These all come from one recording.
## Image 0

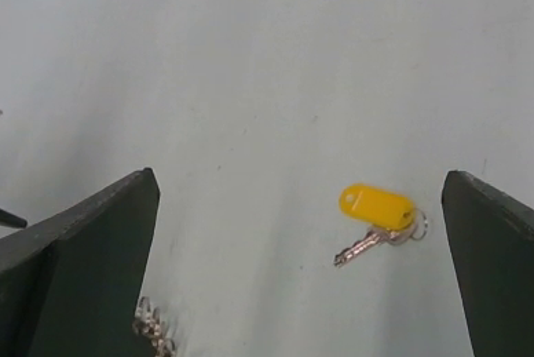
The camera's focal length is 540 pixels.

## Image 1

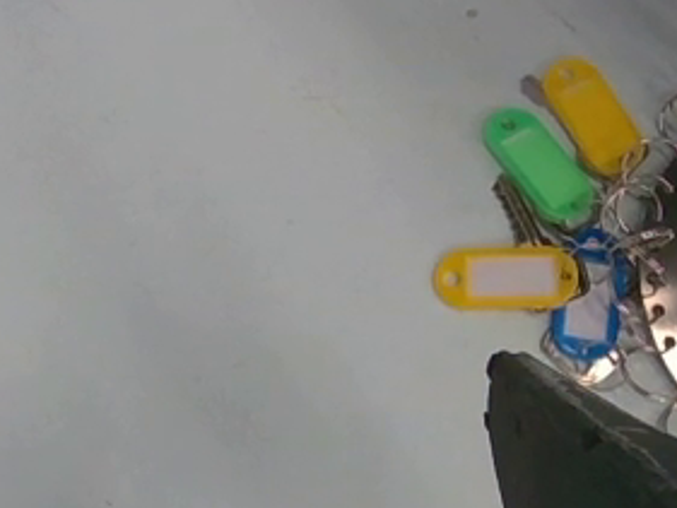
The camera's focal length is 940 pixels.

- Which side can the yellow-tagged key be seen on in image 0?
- right
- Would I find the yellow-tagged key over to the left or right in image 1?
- right
